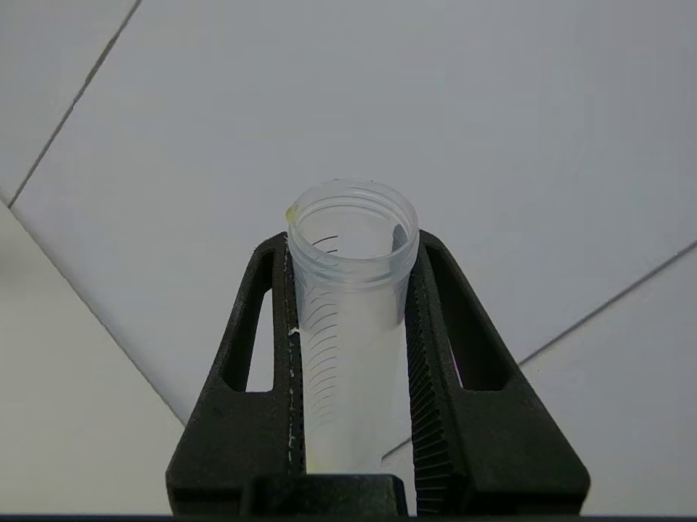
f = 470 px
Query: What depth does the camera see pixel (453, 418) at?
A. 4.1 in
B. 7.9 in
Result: A
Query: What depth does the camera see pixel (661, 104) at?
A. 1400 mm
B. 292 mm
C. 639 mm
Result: B
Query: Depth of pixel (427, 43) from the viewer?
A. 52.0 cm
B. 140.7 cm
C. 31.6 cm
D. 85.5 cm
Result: C
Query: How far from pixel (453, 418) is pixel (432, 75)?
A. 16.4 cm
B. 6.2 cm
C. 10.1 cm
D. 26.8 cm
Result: D
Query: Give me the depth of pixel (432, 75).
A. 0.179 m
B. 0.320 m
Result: B
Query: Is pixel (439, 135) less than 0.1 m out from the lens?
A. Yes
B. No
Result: B
